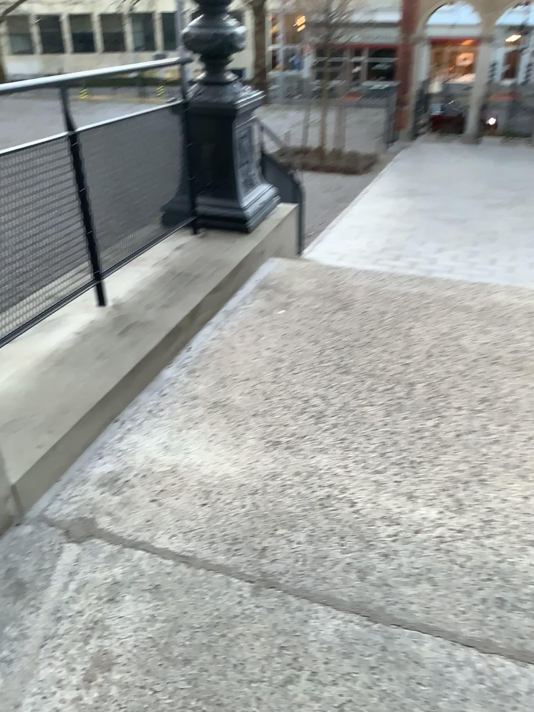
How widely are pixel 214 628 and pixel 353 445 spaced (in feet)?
2.89

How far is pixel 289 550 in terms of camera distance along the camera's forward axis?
175 cm

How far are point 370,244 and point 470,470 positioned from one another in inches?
95.0

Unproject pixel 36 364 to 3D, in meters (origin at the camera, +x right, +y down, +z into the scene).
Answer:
(-0.95, 0.07, 2.43)

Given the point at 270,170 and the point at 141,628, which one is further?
the point at 270,170

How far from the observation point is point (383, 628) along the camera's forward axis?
5.00 ft

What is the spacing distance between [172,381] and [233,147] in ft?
6.02

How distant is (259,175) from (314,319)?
6.38ft

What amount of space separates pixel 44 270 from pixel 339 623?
1759mm

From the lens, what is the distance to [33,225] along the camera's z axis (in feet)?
7.65

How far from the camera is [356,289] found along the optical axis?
3447 millimetres

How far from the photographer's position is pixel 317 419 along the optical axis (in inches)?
91.7

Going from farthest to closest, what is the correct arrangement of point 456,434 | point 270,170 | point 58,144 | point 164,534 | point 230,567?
point 270,170, point 58,144, point 456,434, point 164,534, point 230,567

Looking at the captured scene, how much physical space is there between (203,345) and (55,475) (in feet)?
3.44

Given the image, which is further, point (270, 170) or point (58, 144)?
point (270, 170)

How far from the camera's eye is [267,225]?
12.9 feet

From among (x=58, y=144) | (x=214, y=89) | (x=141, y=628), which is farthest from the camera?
(x=214, y=89)

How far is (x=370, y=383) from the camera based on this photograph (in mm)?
2551

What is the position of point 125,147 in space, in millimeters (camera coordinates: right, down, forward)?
(-688, -982, 2877)

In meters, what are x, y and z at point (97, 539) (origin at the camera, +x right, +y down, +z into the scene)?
(-0.51, 0.58, 1.80)

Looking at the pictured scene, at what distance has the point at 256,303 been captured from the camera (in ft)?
10.8

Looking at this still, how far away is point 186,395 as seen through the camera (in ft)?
8.14
